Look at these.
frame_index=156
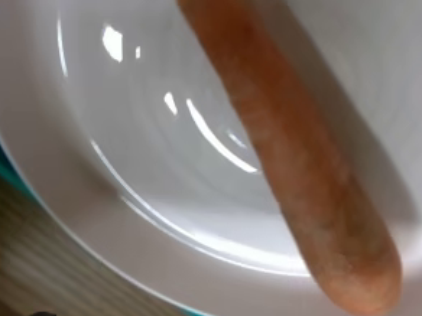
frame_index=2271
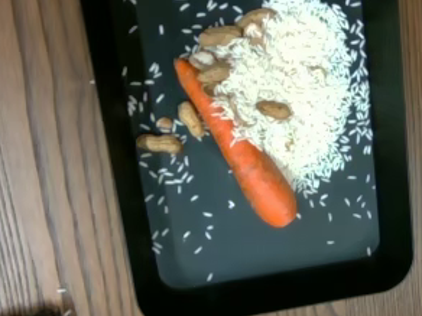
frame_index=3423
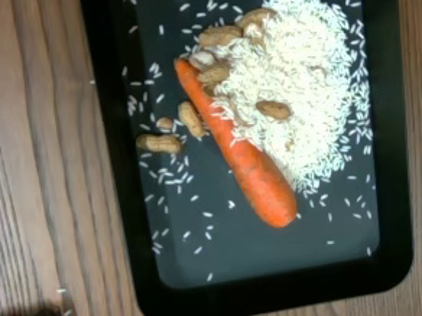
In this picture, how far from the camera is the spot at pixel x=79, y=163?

32.8 cm

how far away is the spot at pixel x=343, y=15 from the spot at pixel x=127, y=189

18.8 cm

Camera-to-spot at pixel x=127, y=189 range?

32.8 cm

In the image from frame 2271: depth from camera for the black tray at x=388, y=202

33.2 cm

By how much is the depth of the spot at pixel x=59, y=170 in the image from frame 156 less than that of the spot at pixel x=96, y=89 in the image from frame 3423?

15.5 cm

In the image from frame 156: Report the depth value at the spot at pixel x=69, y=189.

16.8 cm

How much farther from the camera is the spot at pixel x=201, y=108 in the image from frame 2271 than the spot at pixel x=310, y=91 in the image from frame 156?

16.2 cm

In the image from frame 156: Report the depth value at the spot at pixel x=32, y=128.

15.7 cm

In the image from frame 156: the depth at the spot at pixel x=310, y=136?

13.0 cm

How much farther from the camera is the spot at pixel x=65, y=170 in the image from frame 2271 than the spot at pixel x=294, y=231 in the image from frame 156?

18.5 cm

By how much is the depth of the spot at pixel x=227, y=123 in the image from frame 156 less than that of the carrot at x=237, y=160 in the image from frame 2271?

15.0 cm

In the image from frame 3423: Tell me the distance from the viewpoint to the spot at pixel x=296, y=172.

32.5 cm

